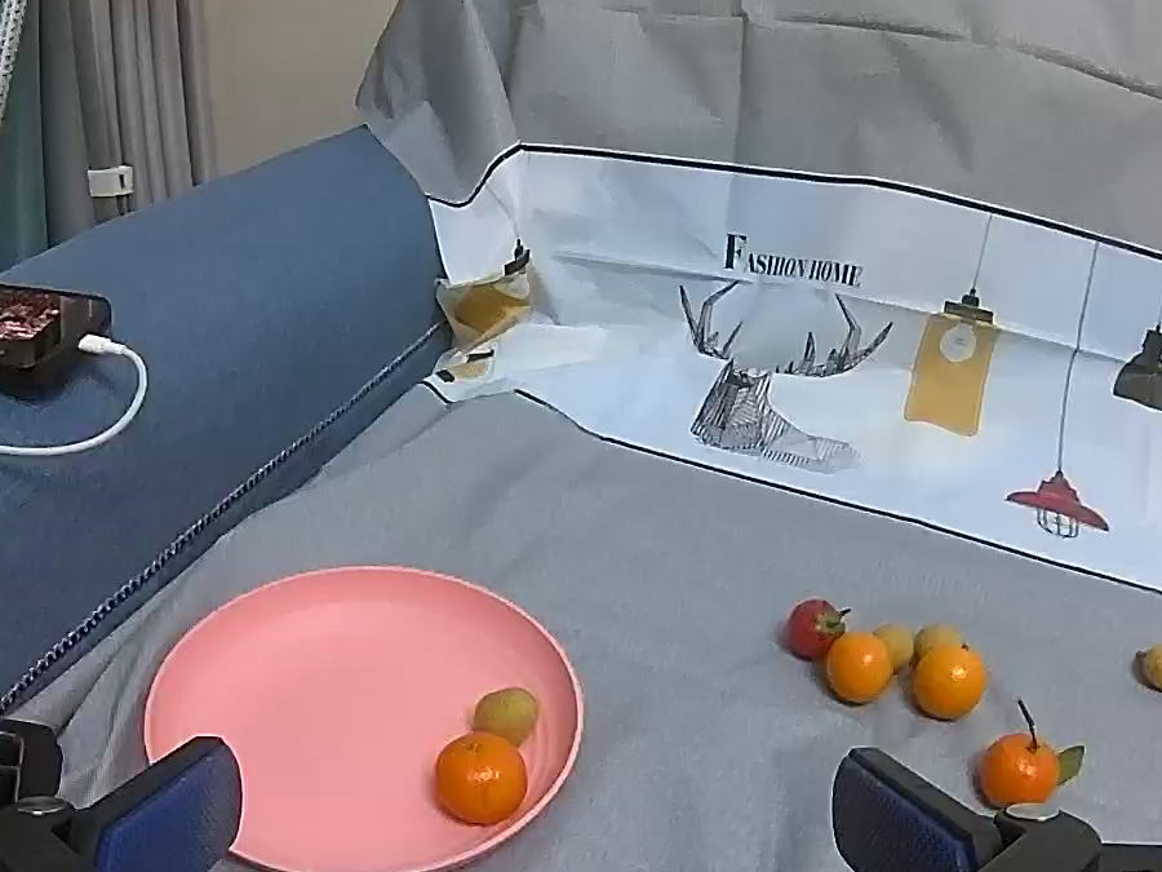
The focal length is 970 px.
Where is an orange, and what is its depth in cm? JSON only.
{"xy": [479, 777], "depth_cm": 38.7}
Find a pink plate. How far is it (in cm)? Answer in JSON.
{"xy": [336, 684], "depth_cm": 45.9}
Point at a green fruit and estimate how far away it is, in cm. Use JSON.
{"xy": [508, 712], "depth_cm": 42.5}
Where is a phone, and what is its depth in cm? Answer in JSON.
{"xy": [13, 339], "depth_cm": 40.5}
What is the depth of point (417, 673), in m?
0.47
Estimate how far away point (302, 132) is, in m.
1.08
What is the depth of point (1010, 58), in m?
0.61
